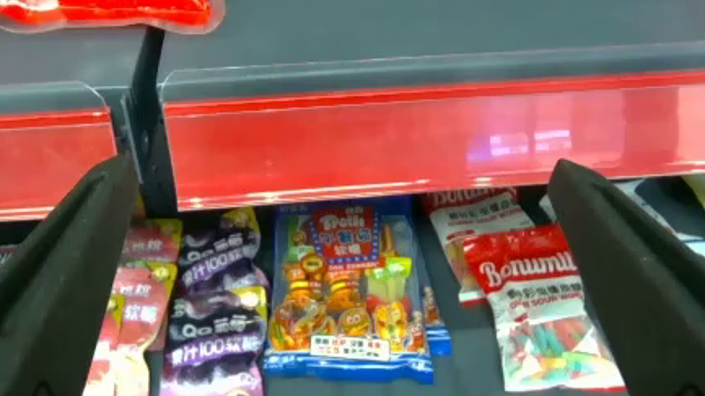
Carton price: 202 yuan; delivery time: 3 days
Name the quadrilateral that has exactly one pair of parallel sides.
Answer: A quadrilateral with exactly one pair of parallel sides is a trapezoid, also called a trapezium.
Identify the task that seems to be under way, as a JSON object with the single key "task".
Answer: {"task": "picking or restocking bagged candy on a store shelf"}
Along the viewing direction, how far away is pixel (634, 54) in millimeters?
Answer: 204
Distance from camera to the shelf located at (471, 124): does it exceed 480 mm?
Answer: No.
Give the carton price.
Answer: The carton price is 202 yuan.
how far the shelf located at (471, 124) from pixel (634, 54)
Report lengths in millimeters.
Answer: 65
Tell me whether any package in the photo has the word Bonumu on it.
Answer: Yes, there is a package with the word Bonumu on it.
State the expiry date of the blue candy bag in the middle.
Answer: Can't tell from the photo.
